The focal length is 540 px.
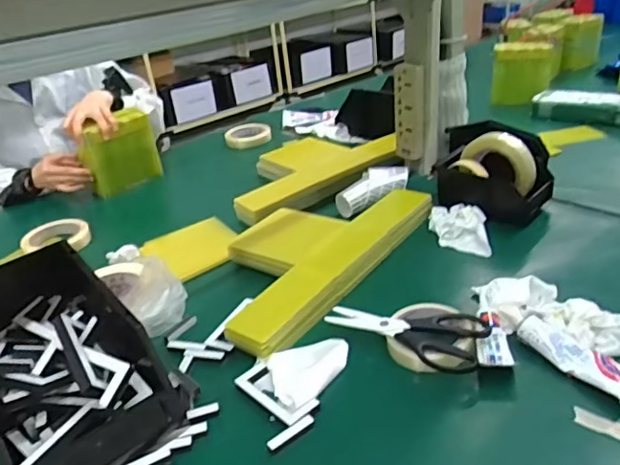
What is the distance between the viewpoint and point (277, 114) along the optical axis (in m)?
1.423

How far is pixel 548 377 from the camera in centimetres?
56.4

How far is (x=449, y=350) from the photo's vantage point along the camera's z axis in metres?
0.579

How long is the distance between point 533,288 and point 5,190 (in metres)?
1.031

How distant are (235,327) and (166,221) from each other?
0.631m

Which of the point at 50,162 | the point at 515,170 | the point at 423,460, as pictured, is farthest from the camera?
the point at 50,162

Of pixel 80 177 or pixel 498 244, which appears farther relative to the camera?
pixel 80 177

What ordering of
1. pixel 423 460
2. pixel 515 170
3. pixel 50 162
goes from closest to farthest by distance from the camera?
pixel 423 460 < pixel 515 170 < pixel 50 162

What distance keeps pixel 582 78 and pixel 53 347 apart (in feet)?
5.174

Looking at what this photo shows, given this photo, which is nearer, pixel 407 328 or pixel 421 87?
pixel 407 328

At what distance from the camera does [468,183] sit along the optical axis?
91.2 cm

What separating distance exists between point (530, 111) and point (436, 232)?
0.684 meters

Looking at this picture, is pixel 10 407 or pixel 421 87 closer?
pixel 10 407

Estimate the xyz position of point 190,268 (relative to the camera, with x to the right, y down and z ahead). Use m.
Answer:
(-0.186, 0.056, 0.851)

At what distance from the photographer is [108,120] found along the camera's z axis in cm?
107.7

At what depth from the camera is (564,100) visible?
125.3cm

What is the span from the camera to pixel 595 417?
50.6 centimetres

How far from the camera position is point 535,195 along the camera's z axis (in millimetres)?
830

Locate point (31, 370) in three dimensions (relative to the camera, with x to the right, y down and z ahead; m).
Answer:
(-0.275, 0.137, 0.540)

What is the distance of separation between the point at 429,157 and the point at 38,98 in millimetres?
844

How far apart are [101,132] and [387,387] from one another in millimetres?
783

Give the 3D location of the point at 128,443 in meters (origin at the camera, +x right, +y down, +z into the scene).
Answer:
(-0.171, 0.200, 0.515)

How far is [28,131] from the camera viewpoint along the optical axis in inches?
46.54
